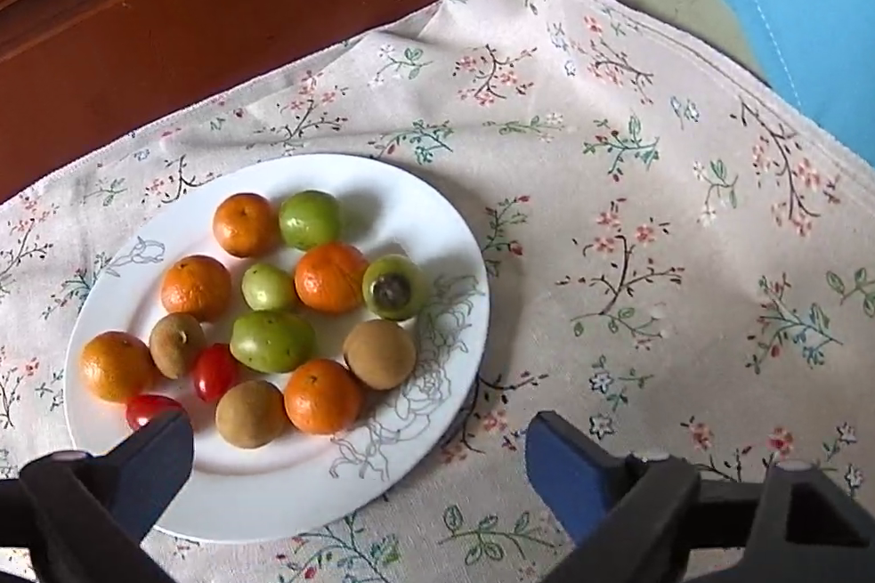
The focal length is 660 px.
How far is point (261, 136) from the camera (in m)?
0.398
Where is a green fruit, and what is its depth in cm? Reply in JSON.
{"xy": [270, 340], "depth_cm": 26.9}
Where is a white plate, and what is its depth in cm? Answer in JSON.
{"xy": [295, 484], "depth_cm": 24.2}
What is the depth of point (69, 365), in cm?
30.2
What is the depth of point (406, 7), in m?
0.410
